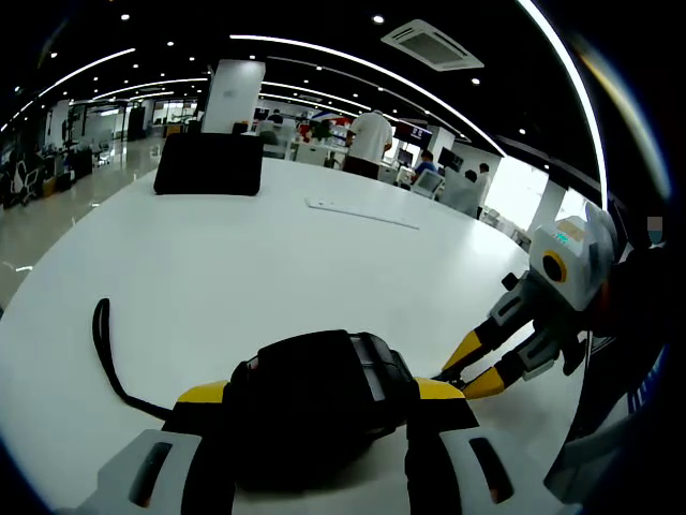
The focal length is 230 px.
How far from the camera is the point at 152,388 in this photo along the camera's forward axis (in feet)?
0.336

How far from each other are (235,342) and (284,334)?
0.041m

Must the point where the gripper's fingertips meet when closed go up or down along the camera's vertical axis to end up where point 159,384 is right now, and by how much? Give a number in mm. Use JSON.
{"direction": "down", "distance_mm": 18}

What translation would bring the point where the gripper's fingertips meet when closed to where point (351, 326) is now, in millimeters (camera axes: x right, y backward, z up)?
(15, -92, 6)

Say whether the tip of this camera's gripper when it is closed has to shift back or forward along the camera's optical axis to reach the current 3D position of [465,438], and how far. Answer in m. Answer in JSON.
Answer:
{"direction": "back", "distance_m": 0.067}

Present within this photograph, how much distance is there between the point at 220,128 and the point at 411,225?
206.17 inches

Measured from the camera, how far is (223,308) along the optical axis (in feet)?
0.596

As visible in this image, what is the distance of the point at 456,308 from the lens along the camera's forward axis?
282 millimetres

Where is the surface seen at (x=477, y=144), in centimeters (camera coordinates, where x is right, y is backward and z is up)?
(425.3, -483.4, 365.3)

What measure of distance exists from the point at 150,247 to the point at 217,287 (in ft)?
0.385

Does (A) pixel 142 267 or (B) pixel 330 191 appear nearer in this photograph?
(A) pixel 142 267

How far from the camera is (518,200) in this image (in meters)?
3.929

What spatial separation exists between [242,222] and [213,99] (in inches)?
214.36

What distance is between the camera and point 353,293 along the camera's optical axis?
25.0 centimetres

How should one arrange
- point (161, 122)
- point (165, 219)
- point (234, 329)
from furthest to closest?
1. point (161, 122)
2. point (165, 219)
3. point (234, 329)

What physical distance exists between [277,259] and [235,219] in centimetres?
11.7

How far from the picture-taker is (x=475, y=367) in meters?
0.196

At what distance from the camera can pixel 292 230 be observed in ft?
1.103

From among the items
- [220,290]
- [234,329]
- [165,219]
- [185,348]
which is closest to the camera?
[185,348]

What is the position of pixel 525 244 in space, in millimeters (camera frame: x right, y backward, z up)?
(4050, -3419, 551)

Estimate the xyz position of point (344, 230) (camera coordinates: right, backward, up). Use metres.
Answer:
(0.024, -0.391, 0.070)

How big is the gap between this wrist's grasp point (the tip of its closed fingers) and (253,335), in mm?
85

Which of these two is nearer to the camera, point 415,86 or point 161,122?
point 415,86

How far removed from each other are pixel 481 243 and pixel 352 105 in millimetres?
6700

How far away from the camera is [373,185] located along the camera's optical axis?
0.866 metres

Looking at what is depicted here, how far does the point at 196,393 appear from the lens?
74mm

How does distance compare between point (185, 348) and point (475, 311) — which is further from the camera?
point (475, 311)
